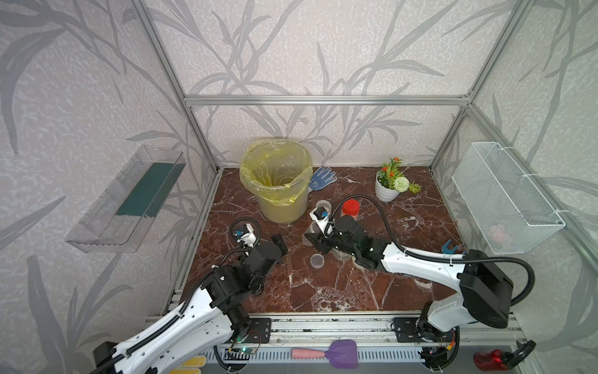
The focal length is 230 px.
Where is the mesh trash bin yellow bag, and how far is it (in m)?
(279, 172), 1.019 m
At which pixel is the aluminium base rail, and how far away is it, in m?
(288, 329), 0.767 m
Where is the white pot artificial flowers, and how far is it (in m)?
(389, 182), 0.986 m
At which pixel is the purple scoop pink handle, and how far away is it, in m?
(340, 352), 0.706 m
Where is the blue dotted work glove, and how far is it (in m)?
(323, 176), 1.185 m
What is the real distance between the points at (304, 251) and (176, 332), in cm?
54.2
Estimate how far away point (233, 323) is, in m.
0.634
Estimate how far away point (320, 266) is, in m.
0.881
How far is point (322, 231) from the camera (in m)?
0.693
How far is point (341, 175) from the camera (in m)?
1.202
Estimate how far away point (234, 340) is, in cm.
66.3
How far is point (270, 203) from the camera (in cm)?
83.6
